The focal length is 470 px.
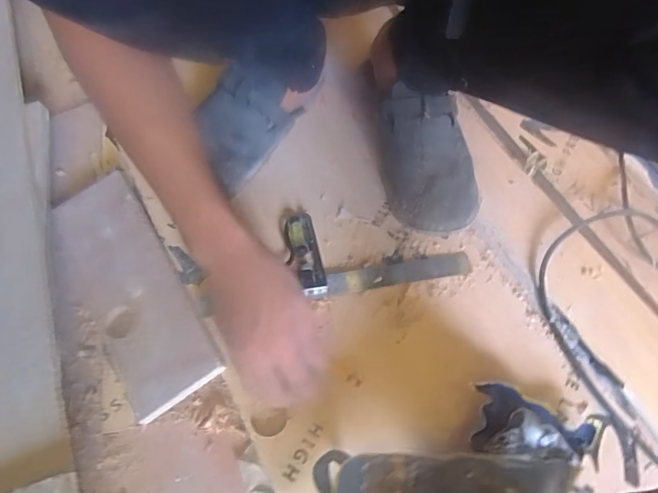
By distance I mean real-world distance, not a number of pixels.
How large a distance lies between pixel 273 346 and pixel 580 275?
37.5 centimetres

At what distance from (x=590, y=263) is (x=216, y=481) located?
1.552ft

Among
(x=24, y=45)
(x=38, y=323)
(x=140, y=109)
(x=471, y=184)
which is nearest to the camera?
(x=140, y=109)

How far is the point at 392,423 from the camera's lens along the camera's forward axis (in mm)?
446

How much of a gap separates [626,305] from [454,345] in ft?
0.695

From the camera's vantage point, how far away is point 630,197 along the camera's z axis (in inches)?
24.84

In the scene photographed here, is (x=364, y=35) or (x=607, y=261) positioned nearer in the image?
(x=607, y=261)

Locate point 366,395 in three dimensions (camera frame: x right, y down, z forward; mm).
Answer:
(36, 145, 457)

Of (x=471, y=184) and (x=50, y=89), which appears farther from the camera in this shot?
(x=50, y=89)

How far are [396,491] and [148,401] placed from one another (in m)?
0.240

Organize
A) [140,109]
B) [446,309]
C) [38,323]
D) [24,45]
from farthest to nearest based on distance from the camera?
[24,45] > [446,309] > [38,323] > [140,109]

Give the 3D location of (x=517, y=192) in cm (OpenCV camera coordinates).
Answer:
(24.2, -6.9, 60.9)

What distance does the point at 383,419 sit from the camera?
1.468ft

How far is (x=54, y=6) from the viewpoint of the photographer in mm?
225

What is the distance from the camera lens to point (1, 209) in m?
0.524

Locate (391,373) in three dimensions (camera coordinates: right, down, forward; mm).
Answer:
(63, 127, 470)

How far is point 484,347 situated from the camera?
0.493 meters

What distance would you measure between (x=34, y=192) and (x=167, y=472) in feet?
1.121

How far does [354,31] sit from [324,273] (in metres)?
0.414

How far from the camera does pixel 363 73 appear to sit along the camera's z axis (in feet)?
2.175

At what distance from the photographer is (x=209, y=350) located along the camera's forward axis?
45.4 cm

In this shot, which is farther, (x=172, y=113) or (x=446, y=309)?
(x=446, y=309)

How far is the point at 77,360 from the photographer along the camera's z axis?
1.572ft
